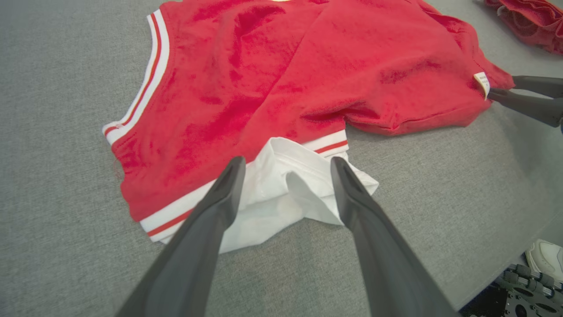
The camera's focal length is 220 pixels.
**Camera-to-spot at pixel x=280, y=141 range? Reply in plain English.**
The distance between the lens and the spot at pixel x=280, y=141 is 14 cm.

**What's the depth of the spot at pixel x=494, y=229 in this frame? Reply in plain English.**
The distance between the lens and the spot at pixel x=494, y=229 is 19 cm.

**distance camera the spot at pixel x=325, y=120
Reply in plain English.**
The depth of the spot at pixel x=325, y=120 is 17 cm.

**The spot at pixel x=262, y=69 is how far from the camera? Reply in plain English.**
From the viewpoint of this photo, the spot at pixel x=262, y=69 is 20 cm away.

